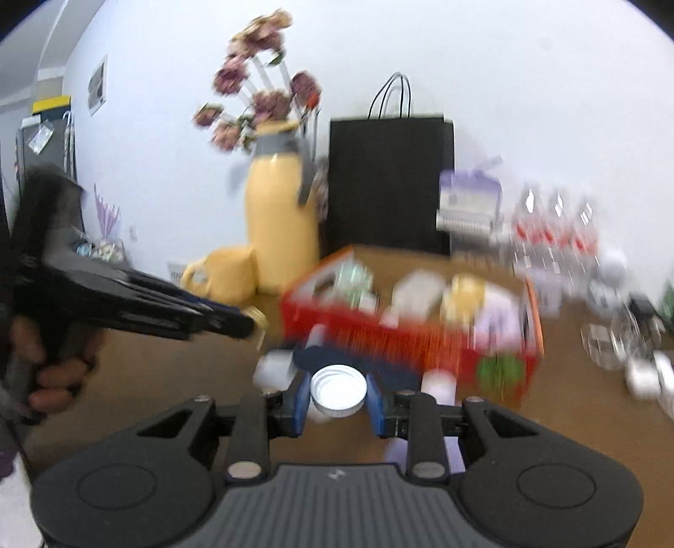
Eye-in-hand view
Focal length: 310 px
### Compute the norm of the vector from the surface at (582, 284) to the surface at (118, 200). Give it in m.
2.009 m

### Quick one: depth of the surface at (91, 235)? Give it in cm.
182.3 cm

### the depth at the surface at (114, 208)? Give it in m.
1.433 m

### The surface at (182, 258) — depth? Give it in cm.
121.3 cm

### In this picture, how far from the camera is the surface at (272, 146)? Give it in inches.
19.1 in

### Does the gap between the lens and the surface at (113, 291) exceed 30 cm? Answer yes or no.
no

